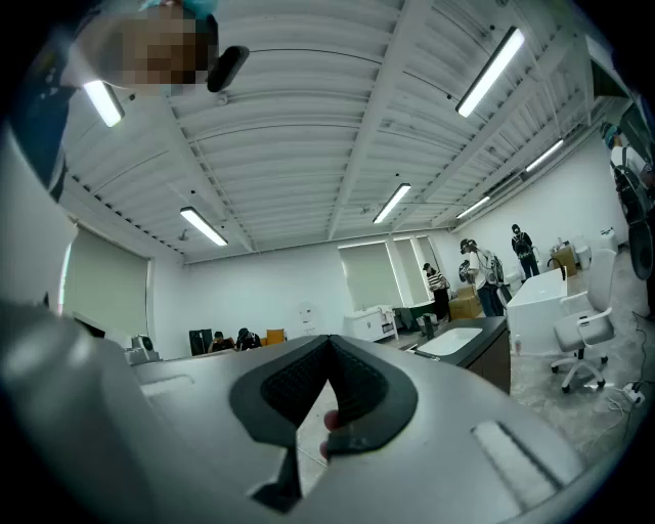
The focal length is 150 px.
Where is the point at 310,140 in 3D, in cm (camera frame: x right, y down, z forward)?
(-20.3, -128.7, 142.7)

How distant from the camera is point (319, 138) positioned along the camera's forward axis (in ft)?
4.665

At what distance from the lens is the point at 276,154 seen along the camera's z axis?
4.869 feet

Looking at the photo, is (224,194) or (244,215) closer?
(224,194)

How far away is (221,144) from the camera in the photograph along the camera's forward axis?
45.35 inches

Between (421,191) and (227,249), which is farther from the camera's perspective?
(227,249)

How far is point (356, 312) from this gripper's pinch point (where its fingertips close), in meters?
3.558

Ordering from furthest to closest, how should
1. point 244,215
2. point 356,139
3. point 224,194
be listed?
point 244,215 → point 224,194 → point 356,139

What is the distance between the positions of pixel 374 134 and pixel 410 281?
3.903 meters

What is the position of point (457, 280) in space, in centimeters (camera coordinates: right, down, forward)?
(413.7, 71.7, 406.6)

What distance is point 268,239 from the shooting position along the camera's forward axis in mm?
3473

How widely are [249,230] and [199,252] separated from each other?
165.9 centimetres

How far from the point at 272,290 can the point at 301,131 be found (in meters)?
3.066

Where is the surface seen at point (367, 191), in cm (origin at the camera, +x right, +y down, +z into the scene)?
(68.4, -118.3, 254.9)

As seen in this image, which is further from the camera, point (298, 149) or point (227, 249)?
point (227, 249)

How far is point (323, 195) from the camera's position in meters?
2.427

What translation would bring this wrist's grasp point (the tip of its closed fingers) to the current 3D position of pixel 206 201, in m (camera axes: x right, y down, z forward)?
(-1.584, -0.799, 1.499)

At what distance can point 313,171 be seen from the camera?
6.155ft

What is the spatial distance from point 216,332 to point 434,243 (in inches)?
250.85

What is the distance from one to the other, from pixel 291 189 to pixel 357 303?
288.7 cm

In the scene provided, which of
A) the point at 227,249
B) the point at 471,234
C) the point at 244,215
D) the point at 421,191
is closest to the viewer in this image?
the point at 244,215

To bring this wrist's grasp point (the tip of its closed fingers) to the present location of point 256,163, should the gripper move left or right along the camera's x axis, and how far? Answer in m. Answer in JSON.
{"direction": "left", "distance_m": 0.840}

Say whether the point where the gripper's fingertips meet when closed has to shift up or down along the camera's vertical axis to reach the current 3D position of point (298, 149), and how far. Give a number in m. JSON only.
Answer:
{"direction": "up", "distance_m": 1.283}

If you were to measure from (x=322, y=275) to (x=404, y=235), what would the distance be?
2.862m

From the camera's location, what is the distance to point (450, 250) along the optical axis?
4.351 m

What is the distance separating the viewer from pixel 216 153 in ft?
3.974

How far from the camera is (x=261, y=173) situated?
66.26 inches
